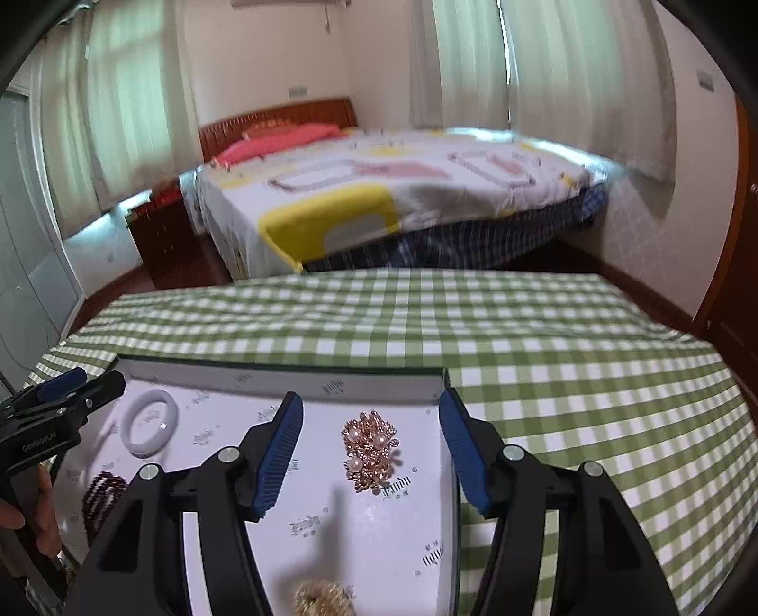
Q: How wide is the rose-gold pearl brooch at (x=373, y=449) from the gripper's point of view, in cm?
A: I'd estimate 3.2 centimeters.
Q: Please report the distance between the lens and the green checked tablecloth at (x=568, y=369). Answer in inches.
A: Roughly 7.8 inches.
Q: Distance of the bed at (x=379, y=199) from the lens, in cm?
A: 42.1 centimeters, roughly.
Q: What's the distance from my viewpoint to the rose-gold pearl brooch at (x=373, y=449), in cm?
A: It's roughly 16.4 centimeters from the lens.
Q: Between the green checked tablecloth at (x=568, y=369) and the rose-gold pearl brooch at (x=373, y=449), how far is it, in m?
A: Straight line: 0.171 meters.
